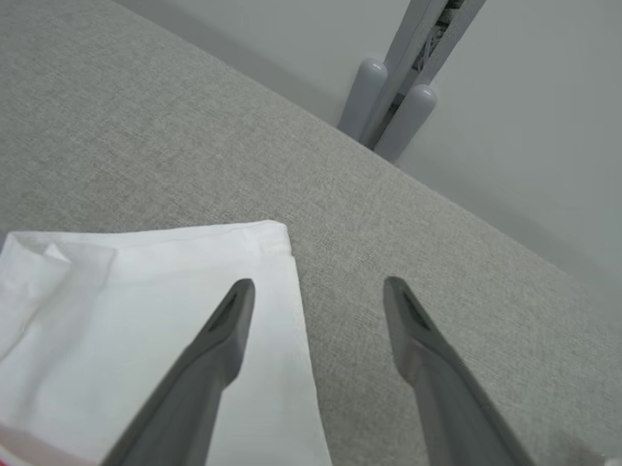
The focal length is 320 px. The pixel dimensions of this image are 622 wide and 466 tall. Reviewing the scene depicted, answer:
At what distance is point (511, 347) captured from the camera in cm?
16.9

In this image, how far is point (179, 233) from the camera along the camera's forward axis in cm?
16.3

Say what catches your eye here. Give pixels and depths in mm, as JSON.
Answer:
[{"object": "sleeve", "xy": [127, 311], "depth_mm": 140}]

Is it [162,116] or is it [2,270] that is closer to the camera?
[2,270]

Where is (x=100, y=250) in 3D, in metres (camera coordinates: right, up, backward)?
(-0.100, -0.008, -0.151)

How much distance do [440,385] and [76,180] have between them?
18.9cm

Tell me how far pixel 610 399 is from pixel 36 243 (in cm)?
31.1

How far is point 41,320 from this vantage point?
0.130 metres

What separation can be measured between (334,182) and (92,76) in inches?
6.47

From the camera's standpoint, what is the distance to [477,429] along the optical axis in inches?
2.26

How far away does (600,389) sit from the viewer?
16.7 centimetres

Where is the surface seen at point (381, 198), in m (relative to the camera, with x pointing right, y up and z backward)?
(0.044, 0.022, -0.204)

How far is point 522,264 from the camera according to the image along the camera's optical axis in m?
0.202

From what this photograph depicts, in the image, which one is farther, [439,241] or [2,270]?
[439,241]

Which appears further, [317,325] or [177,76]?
[177,76]

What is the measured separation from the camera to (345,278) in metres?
0.169

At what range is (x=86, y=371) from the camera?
0.409ft

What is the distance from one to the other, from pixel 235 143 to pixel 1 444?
0.178m
